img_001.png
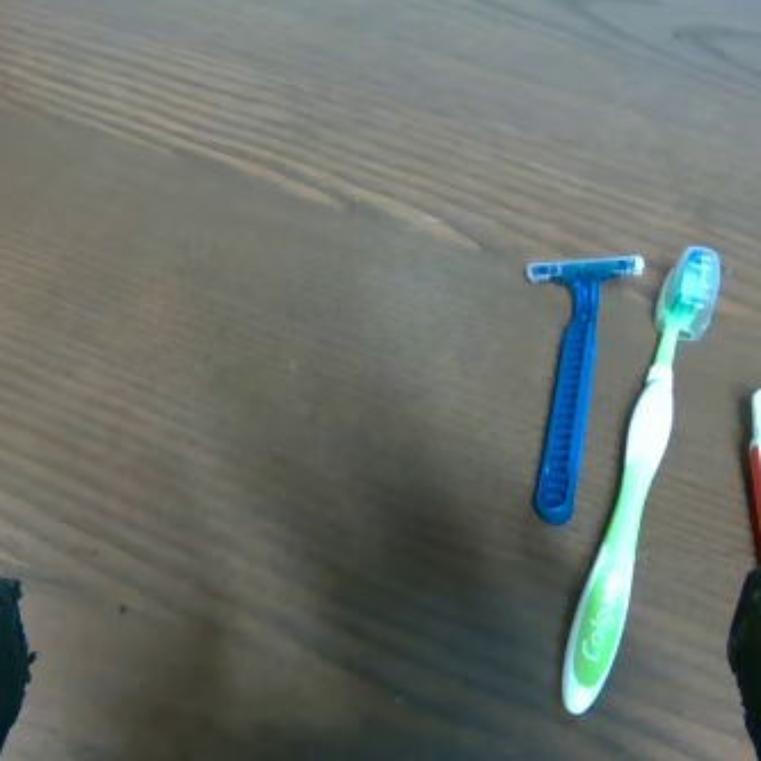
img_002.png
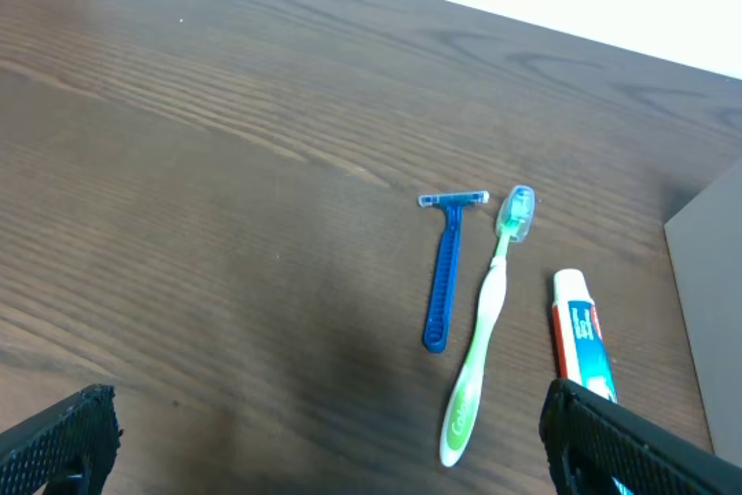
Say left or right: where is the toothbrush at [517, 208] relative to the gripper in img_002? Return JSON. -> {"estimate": "right"}
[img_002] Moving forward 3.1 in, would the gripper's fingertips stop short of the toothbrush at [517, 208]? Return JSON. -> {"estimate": true}
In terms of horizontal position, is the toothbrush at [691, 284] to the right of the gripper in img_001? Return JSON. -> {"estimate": true}
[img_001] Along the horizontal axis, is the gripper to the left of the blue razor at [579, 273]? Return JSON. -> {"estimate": true}
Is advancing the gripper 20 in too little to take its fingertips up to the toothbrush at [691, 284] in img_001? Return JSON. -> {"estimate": false}
